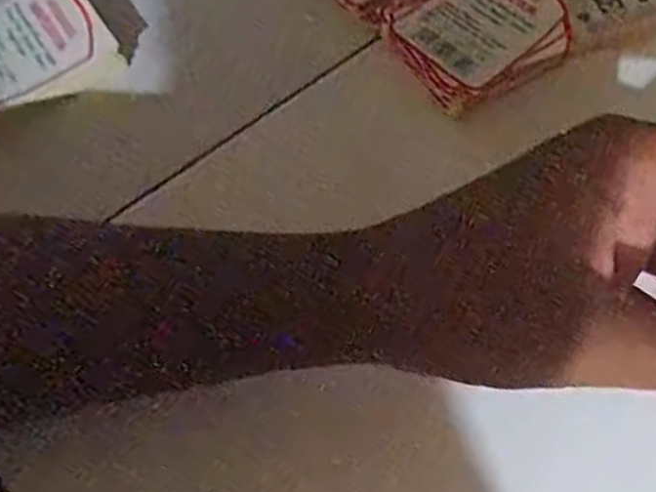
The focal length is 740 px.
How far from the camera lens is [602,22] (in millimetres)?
348

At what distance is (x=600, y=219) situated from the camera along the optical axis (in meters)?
0.19

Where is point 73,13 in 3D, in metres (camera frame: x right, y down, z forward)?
(-0.107, -0.101, 0.347)

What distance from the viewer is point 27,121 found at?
1.130 feet

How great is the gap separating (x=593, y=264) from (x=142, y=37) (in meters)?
0.26

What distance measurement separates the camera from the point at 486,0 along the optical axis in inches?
12.99

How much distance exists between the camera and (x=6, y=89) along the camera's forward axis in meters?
0.33

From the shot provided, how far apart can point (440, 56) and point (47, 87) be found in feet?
0.55

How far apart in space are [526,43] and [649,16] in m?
0.08

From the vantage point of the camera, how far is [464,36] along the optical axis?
1.049 feet

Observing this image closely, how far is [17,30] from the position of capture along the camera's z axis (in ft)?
1.15

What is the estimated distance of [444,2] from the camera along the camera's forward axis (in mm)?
334

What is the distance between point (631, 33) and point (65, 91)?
0.26 m

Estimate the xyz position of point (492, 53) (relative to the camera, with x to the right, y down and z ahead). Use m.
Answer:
(0.072, -0.083, 0.314)

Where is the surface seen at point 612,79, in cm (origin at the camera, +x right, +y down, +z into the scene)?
(13.4, -7.8, 33.4)

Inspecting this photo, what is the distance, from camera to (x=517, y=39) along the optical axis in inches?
12.46
